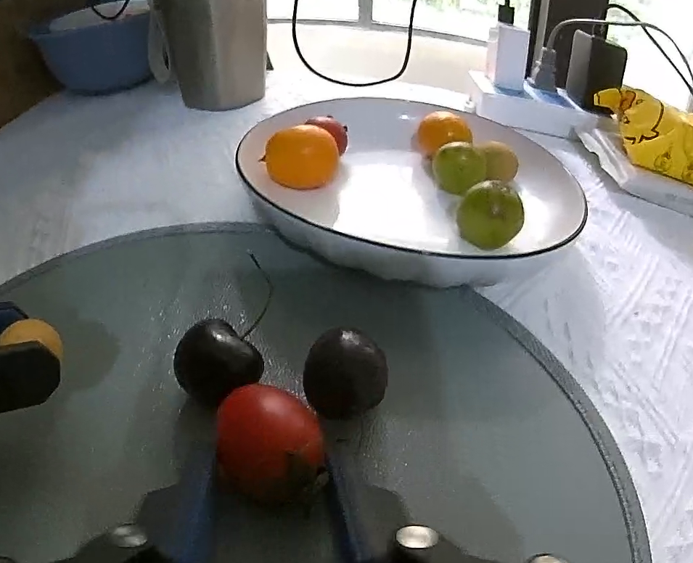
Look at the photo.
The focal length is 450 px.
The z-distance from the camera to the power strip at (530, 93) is 34 centimeters.
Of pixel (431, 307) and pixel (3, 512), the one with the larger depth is pixel (431, 307).
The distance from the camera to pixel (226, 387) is 13 centimeters.
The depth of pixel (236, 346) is 13 centimeters.
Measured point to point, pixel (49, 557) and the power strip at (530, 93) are 42 centimeters apart.
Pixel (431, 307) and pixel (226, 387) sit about 9 centimeters from each other.
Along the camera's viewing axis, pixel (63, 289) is 17 centimeters out.
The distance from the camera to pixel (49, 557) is 9 centimeters.
